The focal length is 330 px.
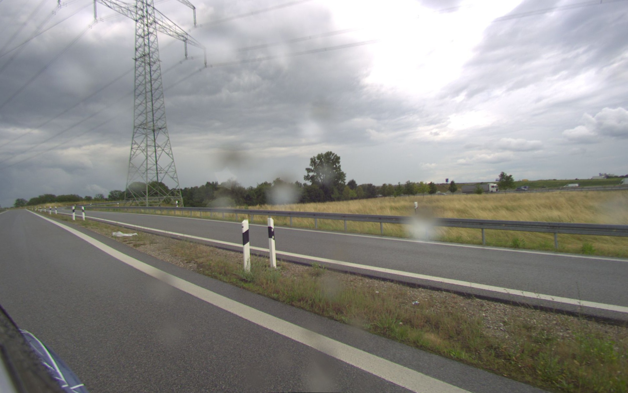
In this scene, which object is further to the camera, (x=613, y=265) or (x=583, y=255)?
(x=583, y=255)

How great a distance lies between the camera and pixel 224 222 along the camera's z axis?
21038 millimetres

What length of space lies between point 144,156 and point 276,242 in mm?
77878

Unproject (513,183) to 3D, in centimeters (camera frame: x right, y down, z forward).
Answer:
(4970, -289, 7930)

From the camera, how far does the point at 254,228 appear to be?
16.7 m

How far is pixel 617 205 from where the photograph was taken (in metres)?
26.4

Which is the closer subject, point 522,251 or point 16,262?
point 16,262

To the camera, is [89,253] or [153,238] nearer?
[89,253]

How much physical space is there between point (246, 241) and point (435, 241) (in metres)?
6.47

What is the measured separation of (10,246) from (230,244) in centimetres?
801

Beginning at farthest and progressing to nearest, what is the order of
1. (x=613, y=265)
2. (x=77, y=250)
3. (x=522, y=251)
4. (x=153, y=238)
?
(x=153, y=238), (x=77, y=250), (x=522, y=251), (x=613, y=265)

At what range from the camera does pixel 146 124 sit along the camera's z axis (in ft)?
258

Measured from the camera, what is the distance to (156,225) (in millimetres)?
18743

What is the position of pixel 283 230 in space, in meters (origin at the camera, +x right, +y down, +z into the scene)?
(-1.20, 1.60, 15.19)

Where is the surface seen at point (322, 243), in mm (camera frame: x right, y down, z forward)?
(426, 1533, 10750)

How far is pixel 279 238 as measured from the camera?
39.6 feet

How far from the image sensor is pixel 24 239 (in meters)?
13.5

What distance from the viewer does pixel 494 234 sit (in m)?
17.1

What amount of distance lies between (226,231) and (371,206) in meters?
29.2

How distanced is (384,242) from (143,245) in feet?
26.5

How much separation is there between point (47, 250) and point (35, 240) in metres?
3.52

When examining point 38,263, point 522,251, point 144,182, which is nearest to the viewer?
point 38,263

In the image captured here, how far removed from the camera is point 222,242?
10919 millimetres
